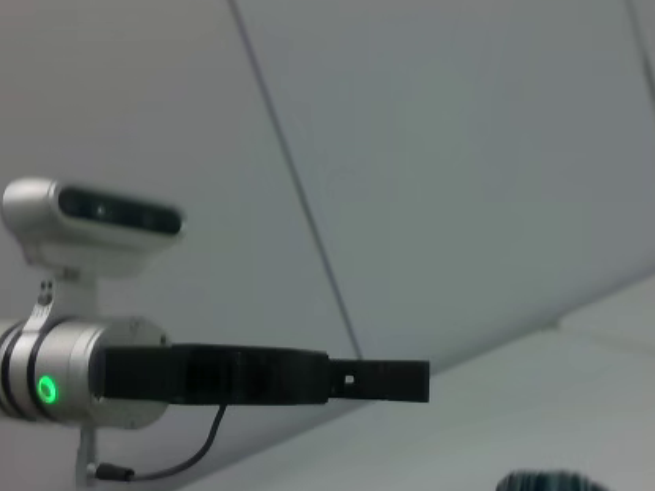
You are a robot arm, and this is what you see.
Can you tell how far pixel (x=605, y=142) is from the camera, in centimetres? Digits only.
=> 98.0
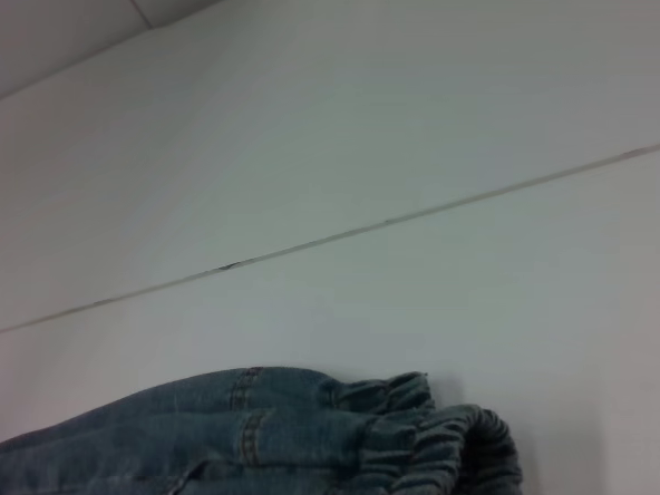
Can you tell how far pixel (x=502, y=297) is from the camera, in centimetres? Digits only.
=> 32.1
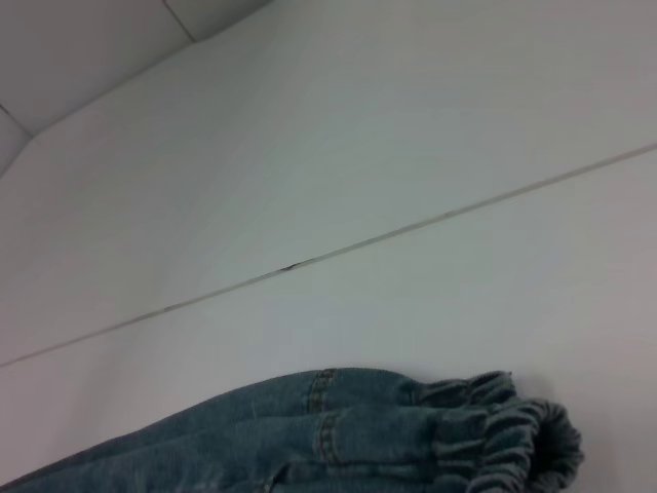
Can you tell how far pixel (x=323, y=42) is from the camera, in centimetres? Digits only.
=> 67.3
